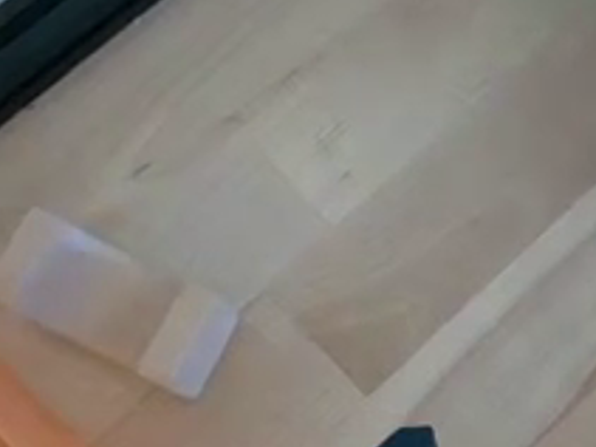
(1) depth from camera for the point at <362, 66>
[A] 31.9 centimeters
[B] 20.1 centimeters
[C] 12.7 centimeters
[D] 50.5 centimeters
Solution: [A]
(2) Please report the distance between the lens and the point at <190, 196>.
[A] 19.9 centimeters
[B] 31.5 centimeters
Solution: [B]
(3) Please report the distance between the lens and the point at <337, 428>.
[A] 28.5 centimeters
[B] 56.9 centimeters
Solution: [A]
(4) Estimate the distance between the camera and the point at <385, 131>.
[A] 31.1 centimeters
[B] 217.7 centimeters
[C] 113.8 centimeters
[D] 59.5 centimeters
Solution: [A]
(5) please estimate depth for the point at <4, 315>
[A] 15.0 centimeters
[B] 64.7 centimeters
[C] 31.2 centimeters
[D] 7.2 centimeters
Solution: [C]
(6) What's the range from the camera to the point at <594, 106>?
[A] 43.3 centimeters
[B] 30.2 centimeters
[C] 62.0 centimeters
Solution: [B]
(7) How distant is the point at <594, 106> from the point at <185, 241>?
[A] 9.6 centimeters
[B] 14.3 centimeters
Solution: [B]
(8) what is distance of the point at <185, 241> to the camera
[A] 57.8 centimeters
[B] 31.0 centimeters
Solution: [B]
